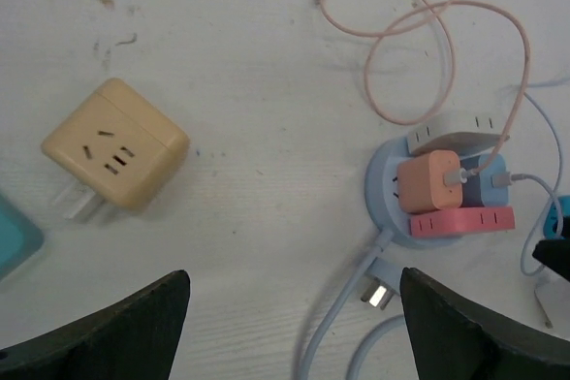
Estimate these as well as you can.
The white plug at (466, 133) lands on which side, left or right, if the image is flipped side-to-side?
Left

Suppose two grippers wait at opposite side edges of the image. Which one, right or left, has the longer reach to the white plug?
Left

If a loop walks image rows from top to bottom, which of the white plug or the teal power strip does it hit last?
The teal power strip

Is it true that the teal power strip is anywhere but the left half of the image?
No

